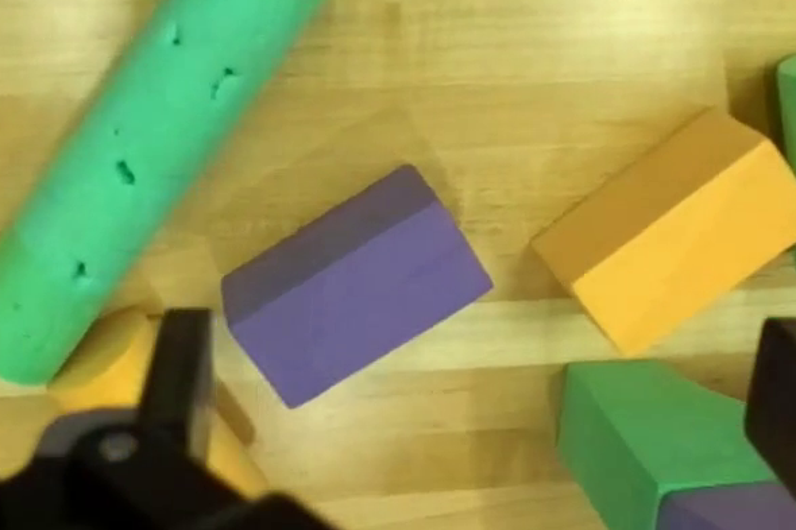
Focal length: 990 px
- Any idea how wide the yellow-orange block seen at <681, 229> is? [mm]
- ~50 millimetres
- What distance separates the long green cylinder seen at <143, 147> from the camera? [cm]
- ~27.5 centimetres
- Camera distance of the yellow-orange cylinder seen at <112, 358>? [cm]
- ~30.3 centimetres
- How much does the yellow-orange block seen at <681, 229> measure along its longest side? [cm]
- ~7.4 centimetres
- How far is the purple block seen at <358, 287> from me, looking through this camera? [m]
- ~0.295 metres
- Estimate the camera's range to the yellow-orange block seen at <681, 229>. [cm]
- ~30.1 centimetres
